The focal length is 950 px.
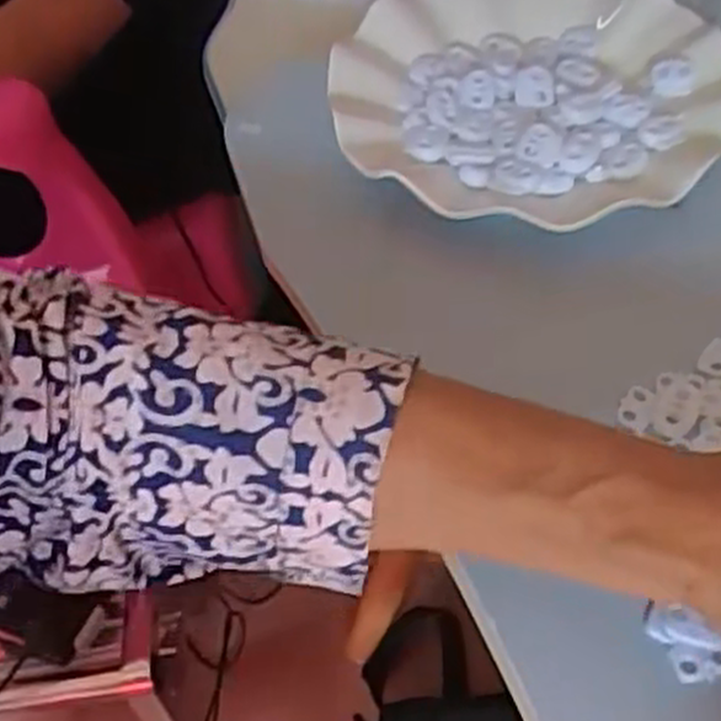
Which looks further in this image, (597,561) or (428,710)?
(428,710)

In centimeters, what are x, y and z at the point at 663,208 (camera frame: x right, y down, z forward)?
(12.4, -6.2, 38.1)

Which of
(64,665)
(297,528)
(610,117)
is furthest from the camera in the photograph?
(64,665)

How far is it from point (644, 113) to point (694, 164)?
0.045 m

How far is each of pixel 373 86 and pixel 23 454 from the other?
25.3cm

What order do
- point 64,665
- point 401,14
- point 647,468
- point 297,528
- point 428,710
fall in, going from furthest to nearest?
point 428,710 → point 64,665 → point 401,14 → point 297,528 → point 647,468

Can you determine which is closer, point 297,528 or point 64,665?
point 297,528

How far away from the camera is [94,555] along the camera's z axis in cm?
30.9

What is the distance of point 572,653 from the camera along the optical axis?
0.939 ft

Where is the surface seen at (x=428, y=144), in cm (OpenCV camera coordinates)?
(3.0, -9.3, 41.5)

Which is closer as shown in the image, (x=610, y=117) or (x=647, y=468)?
(x=647, y=468)

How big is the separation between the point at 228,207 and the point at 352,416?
0.676 m

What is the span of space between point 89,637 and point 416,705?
324 millimetres

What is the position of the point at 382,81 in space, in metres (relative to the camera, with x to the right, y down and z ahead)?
(0.011, -0.130, 0.451)

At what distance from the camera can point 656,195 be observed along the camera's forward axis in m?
0.383

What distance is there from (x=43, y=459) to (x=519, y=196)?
0.696 ft

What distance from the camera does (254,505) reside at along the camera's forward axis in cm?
27.6

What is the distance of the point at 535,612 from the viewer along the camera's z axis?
0.951ft

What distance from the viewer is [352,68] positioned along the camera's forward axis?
45.1 centimetres

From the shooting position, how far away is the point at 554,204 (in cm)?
39.4

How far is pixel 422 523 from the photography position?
267mm

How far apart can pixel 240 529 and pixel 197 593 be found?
0.863 meters

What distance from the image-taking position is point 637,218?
0.376 metres
